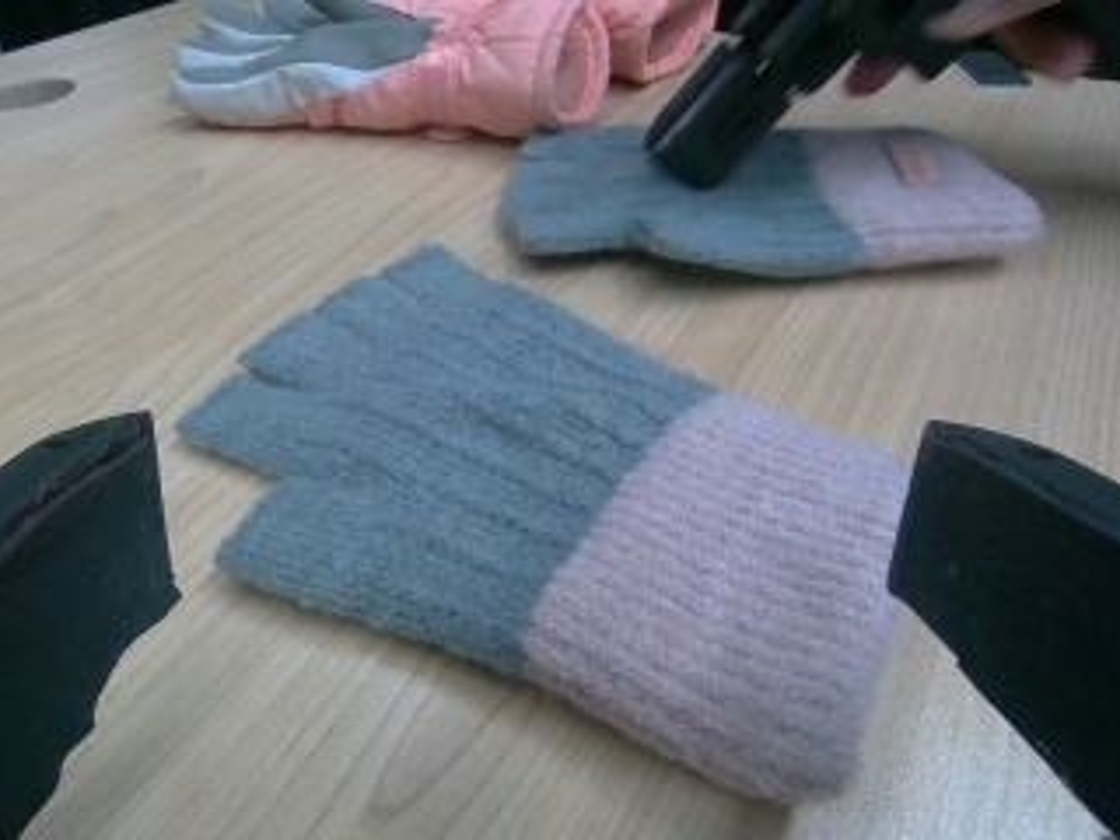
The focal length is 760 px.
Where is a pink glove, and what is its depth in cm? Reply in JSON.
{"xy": [491, 64], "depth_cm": 29.1}
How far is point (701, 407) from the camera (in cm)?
16.7
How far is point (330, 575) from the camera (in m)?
0.146
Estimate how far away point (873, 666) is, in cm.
11.9
